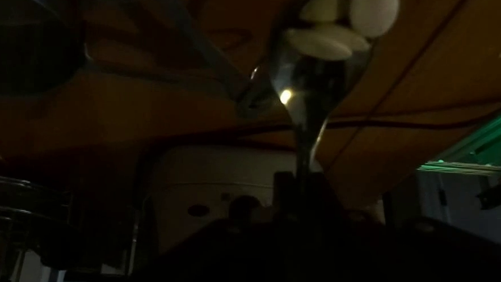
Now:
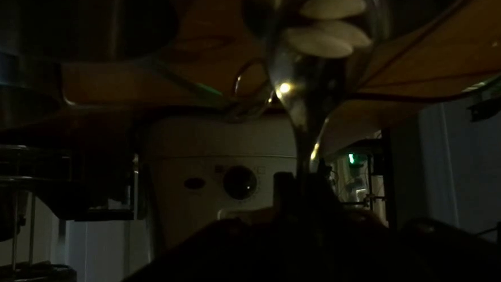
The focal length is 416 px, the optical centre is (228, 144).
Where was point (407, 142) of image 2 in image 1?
hidden
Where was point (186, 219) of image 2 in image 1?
hidden
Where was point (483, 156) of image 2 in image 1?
hidden
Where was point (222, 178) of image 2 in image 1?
[228, 206]
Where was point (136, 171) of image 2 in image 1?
[134, 236]
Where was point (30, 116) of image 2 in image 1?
[48, 80]
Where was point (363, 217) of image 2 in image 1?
on the gripper
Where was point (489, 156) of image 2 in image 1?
out of view
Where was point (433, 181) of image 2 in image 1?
out of view
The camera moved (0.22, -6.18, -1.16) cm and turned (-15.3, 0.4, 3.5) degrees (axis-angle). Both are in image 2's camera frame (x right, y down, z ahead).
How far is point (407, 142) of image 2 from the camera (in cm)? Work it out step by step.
Match in image 1: hidden, so can't triangulate
Depth by eye ≈ 229.0 cm
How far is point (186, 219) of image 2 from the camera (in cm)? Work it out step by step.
Match in image 1: hidden, so can't triangulate
Depth by eye ≈ 32.3 cm
